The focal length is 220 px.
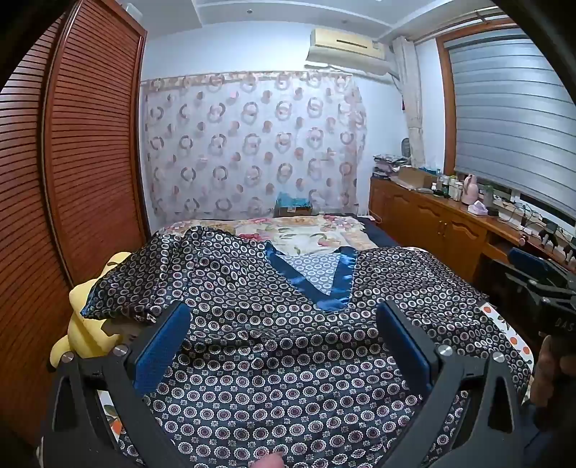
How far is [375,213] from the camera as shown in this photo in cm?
233.2

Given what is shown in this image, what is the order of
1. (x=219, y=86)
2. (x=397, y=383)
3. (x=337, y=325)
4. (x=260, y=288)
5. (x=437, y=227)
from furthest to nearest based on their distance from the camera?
(x=219, y=86)
(x=437, y=227)
(x=260, y=288)
(x=337, y=325)
(x=397, y=383)

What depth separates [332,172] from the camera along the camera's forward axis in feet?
7.351

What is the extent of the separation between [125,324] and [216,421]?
8.01 inches

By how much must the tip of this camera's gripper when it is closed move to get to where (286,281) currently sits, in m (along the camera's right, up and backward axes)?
(0.008, -0.041, -0.292)

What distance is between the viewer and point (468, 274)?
3.546ft

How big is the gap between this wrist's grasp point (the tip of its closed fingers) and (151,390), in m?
0.089

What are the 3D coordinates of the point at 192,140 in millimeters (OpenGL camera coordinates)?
(-919, 1037, -1964)

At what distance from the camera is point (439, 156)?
5.451 ft

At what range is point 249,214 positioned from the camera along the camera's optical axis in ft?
7.714

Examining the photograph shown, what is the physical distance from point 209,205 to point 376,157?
186.7 centimetres

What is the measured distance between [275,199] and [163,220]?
4.212 ft

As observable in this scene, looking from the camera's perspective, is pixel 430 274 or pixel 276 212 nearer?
pixel 430 274

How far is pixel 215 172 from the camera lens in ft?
7.010

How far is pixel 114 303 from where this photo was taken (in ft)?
0.836

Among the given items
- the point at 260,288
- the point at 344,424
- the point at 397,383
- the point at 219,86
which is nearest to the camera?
the point at 344,424

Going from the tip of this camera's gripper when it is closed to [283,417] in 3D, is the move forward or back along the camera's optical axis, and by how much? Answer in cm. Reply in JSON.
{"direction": "forward", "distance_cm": 5.6}

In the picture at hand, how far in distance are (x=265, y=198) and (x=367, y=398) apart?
2.219 metres

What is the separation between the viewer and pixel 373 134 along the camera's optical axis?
7.005ft

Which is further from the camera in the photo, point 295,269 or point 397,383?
point 295,269

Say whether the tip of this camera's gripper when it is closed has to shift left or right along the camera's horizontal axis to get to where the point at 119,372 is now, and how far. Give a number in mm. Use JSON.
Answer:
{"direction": "left", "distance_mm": 55}

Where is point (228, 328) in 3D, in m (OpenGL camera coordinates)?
(-0.075, -0.121, -0.291)

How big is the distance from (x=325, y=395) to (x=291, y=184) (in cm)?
220.9

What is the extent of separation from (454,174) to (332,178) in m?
1.311

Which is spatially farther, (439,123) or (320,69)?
(320,69)

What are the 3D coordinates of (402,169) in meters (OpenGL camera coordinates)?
(1.147, 0.698, -1.824)

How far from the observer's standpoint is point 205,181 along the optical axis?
7.070 feet
